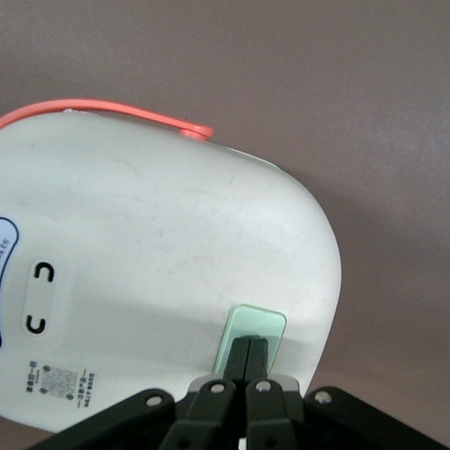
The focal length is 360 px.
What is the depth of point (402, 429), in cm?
8.8
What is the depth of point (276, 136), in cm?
32.2
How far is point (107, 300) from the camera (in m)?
0.155
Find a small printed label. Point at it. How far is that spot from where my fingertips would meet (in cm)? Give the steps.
Where the fingertips would meet: pixel (253, 349), depth ≈ 15.5 cm
Small printed label: pixel (68, 384), depth ≈ 16.4 cm
Forward = object depth - fingertip depth = 16.4 - 15.5 = 0.9 cm
Right of the fingertips ≈ -8.5 cm
Down from the fingertips ≈ 2.0 cm
Straight-line distance = sqrt(forward^2 + right^2 + down^2) = sqrt(0.9^2 + (-8.5)^2 + 2.0^2) = 8.8 cm
